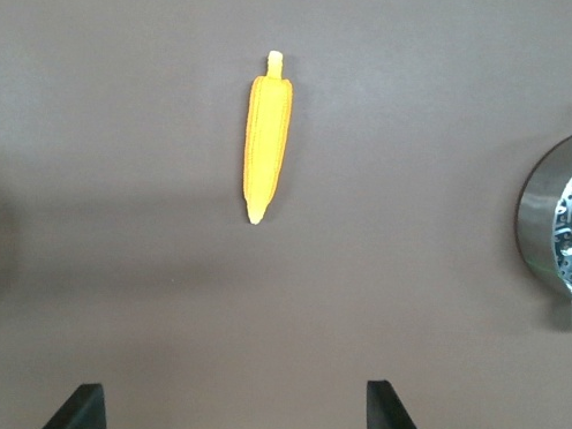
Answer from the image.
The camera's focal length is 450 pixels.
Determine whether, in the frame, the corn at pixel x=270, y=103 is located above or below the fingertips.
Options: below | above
above
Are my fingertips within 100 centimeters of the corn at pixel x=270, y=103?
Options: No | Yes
Yes
